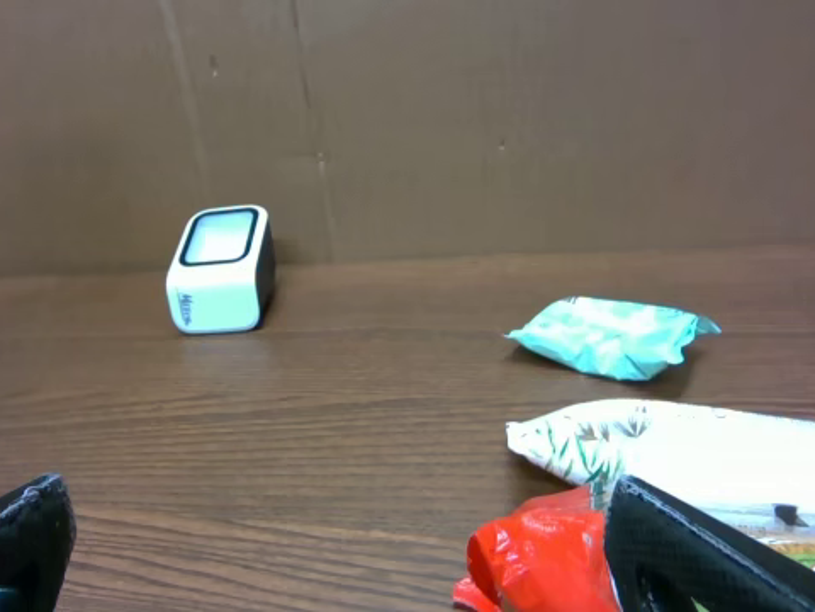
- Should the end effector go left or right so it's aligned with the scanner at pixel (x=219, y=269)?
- left
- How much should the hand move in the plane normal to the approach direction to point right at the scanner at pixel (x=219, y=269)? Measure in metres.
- left: 0.112 metres, down: 0.114 metres
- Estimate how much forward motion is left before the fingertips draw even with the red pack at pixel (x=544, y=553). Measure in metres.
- ~0.084 metres
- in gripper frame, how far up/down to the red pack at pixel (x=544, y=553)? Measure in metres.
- down: 0.107 metres
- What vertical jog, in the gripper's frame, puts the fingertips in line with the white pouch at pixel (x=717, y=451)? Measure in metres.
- down: 0.101 metres
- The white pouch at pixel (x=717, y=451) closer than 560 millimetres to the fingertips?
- yes
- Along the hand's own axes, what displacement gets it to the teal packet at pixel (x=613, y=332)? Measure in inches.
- right: 7.9 inches, down: 4.5 inches, forward: 11.2 inches
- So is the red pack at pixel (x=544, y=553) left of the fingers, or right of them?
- right
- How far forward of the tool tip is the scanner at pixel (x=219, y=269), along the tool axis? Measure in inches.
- ~16.2 inches
